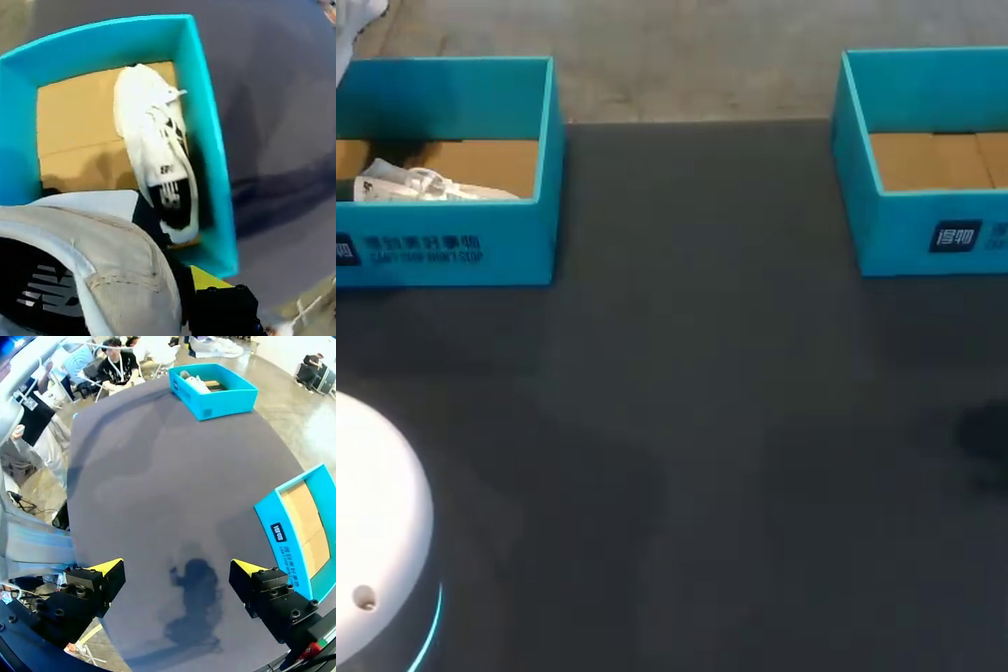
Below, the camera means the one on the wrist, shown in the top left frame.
- Looking at this photo, what's the depth of the surface at (189, 186), in mm?
- Depth: 283 millimeters.
- Give the 3D distance separating the surface at (286, 190) and the surface at (93, 82). I need it in mm.
- Straight line: 455 millimeters.
- Can you tell how far the surface at (17, 158) is from the camera, in mm?
- The camera is 267 millimeters from the surface at (17, 158).
- Check the photo: how much farther is the surface at (321, 47) than the surface at (93, 82), in mm?
- Just about 89 millimeters.
